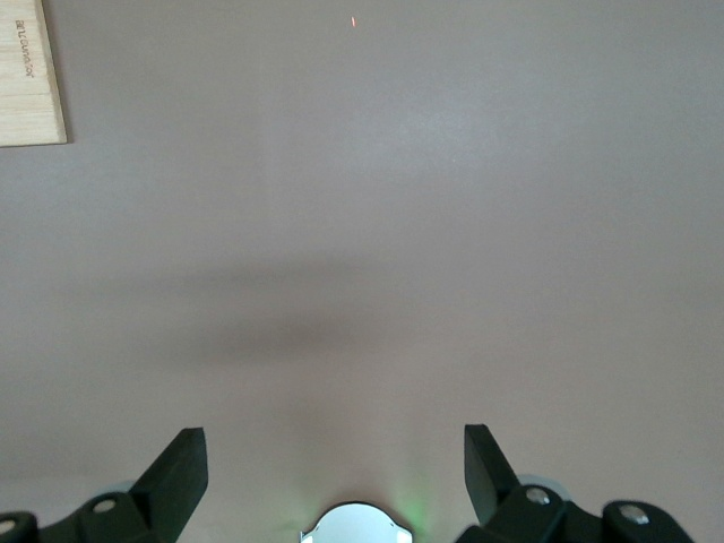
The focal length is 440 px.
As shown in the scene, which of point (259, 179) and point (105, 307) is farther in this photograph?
point (105, 307)

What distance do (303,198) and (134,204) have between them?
24.9 centimetres

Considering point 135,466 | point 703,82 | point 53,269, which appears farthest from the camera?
point 135,466

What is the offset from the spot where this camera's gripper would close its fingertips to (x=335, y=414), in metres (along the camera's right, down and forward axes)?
(-0.036, 0.165, 0.532)

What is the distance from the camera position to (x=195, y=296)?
0.661 metres

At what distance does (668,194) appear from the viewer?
619 mm

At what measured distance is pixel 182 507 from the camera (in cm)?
13.0

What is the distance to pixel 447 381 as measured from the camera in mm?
682

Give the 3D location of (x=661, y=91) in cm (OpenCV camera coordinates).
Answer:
(40.5, -24.9, 59.2)

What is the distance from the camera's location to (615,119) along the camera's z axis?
1.969 feet

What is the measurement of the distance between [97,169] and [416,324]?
518mm

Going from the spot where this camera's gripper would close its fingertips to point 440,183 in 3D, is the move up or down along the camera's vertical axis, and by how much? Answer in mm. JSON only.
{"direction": "up", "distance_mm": 187}

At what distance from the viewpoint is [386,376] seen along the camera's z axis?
0.682 meters

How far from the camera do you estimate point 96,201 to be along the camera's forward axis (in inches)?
25.02

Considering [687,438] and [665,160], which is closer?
[665,160]

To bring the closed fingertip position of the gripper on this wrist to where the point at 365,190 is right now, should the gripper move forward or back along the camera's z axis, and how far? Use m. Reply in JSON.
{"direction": "forward", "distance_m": 0.462}

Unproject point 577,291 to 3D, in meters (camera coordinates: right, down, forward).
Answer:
(0.317, 0.027, 0.650)

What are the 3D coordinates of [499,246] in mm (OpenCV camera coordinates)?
(196, -40, 638)

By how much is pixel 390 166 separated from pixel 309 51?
0.189m

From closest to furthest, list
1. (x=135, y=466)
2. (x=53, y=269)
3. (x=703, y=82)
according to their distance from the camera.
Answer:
(x=703, y=82), (x=53, y=269), (x=135, y=466)

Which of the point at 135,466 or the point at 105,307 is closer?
the point at 105,307

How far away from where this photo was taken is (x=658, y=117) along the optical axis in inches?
23.57

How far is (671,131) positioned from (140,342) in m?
0.836

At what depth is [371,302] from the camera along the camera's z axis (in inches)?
25.92

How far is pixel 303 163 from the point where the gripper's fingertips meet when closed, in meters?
0.509

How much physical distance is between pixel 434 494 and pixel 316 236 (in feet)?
1.536

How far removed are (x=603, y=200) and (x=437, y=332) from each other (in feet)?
1.000
